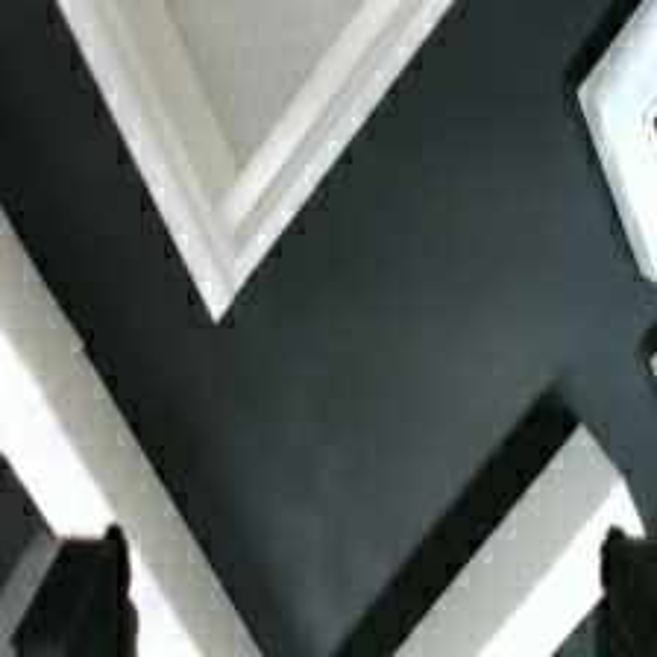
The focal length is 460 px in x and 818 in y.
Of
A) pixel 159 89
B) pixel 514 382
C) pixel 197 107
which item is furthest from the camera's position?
pixel 514 382

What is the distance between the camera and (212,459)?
20.0 centimetres

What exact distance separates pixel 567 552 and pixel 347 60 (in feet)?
0.447

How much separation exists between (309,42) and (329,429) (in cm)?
9.0

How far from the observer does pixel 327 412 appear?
0.653 ft

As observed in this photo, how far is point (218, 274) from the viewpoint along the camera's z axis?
0.128 metres

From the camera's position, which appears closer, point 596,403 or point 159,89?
point 159,89

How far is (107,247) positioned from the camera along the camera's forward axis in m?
0.184

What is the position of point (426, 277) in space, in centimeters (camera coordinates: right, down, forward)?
(3.9, -1.1, 19.2)

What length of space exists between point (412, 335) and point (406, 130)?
0.048 meters

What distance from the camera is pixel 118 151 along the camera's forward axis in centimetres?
17.8

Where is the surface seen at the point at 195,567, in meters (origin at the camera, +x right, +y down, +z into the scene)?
(-0.059, 0.059, 0.199)

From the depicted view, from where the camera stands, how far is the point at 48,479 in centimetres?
16.5

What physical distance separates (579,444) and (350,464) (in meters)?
0.098

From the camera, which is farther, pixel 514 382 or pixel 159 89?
pixel 514 382

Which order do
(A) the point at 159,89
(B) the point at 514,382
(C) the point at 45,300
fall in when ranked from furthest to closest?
1. (B) the point at 514,382
2. (C) the point at 45,300
3. (A) the point at 159,89

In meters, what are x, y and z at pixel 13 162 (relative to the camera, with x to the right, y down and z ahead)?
(-0.122, -0.034, 0.177)

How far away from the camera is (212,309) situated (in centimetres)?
12.8

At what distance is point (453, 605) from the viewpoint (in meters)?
0.208

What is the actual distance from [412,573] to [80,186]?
0.548 feet

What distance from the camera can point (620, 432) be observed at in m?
0.208

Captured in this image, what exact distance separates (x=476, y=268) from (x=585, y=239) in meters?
0.045

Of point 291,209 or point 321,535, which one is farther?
point 321,535
